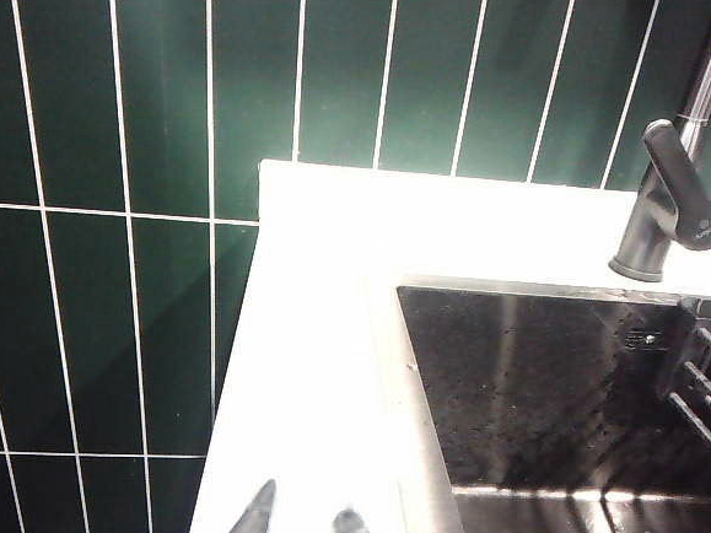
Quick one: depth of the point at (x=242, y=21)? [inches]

18.8 inches

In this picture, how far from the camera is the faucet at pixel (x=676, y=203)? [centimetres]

42.2 centimetres

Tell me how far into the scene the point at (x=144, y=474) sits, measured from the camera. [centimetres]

66.7 centimetres

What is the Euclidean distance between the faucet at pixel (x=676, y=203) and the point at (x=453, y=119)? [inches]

7.9 inches

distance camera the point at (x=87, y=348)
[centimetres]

59.3 centimetres

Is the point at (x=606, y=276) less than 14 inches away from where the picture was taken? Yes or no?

no

